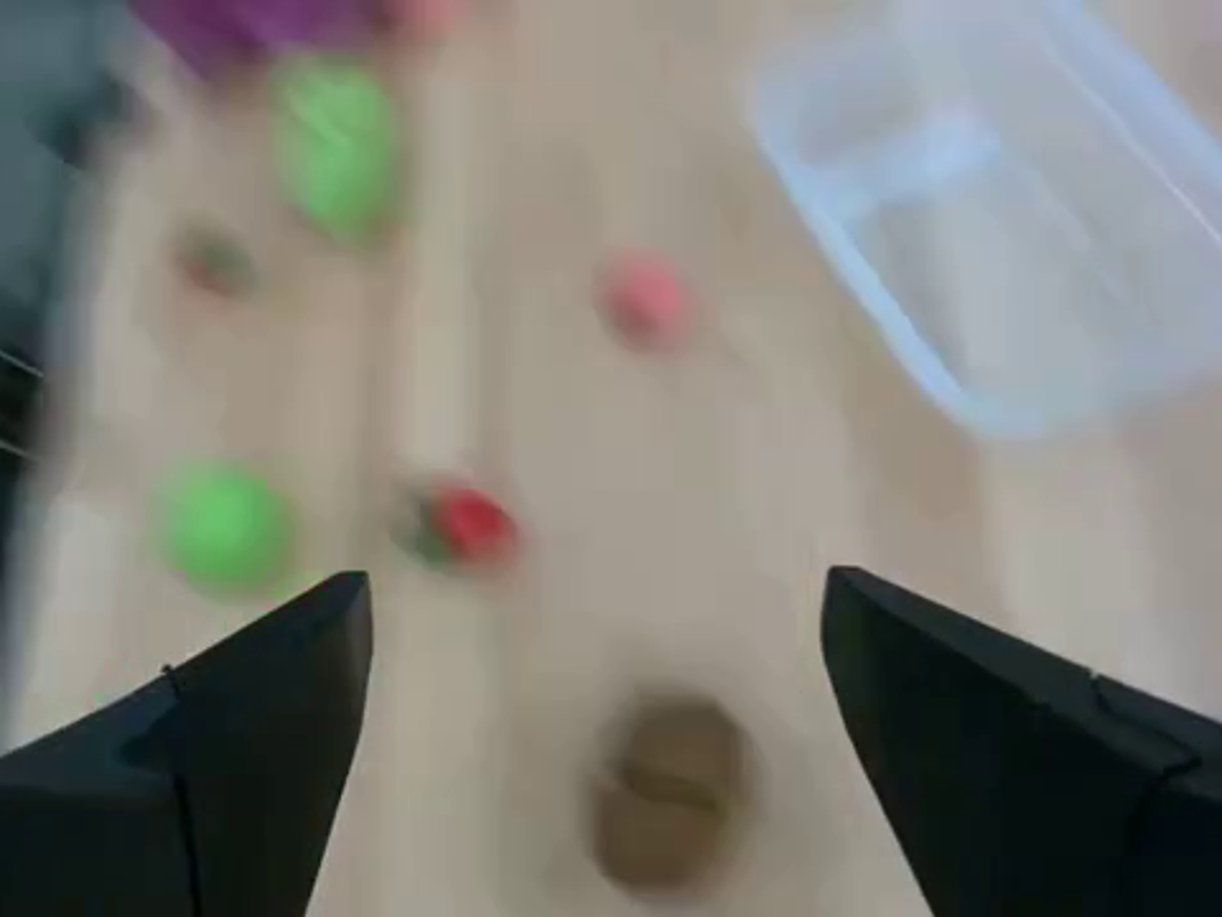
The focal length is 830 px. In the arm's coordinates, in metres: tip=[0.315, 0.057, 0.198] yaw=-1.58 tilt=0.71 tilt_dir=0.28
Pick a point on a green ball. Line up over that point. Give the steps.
Green ball: pixel (225, 508)
Going straight down, the gripper lands at: (678, 686)
Gap right in the picture: about -0.173 m
Gap up in the picture: about 0.068 m
Picture right, in the arm's axes = (cos(yaw), sin(yaw)) = (cos(-1.58), sin(-1.58)) = (-0.009, -1.000)
Picture up, in the arm's axes = (-sin(yaw), cos(yaw)) = (1.000, -0.009)
Move = gap right * picture right + gap up * picture up = -0.173 * (-0.009, -1.000) + 0.068 * (1.000, -0.009) = (0.070, 0.172) m
New position = tip + move = (0.315, 0.057) + (0.070, 0.172) = (0.385, 0.229) m
Length of the move = sqrt(0.070^2 + 0.172^2) = 0.186 m
Lined up before moving (within 0.02 m)? 0.186 >= 0.02, so no
